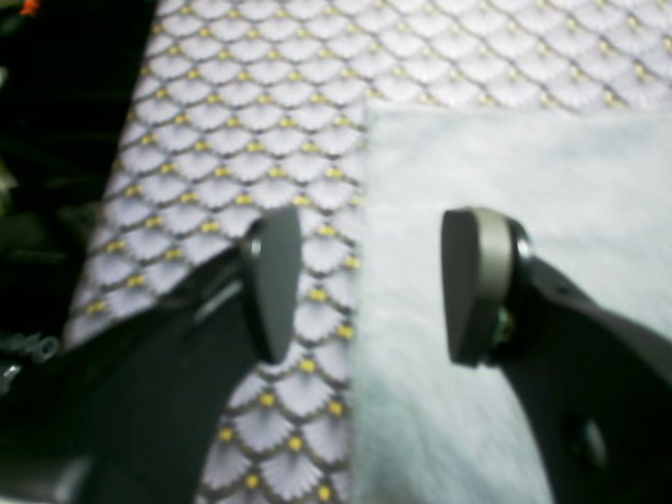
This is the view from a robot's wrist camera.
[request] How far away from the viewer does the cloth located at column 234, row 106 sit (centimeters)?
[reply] 28.3 centimeters.
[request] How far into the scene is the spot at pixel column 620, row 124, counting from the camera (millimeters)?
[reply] 216 millimeters.
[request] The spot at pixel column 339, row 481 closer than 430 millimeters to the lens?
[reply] Yes.
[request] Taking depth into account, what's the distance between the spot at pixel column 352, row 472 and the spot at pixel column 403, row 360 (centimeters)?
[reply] 6.4 centimeters.
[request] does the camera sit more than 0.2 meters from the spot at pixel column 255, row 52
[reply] Yes.
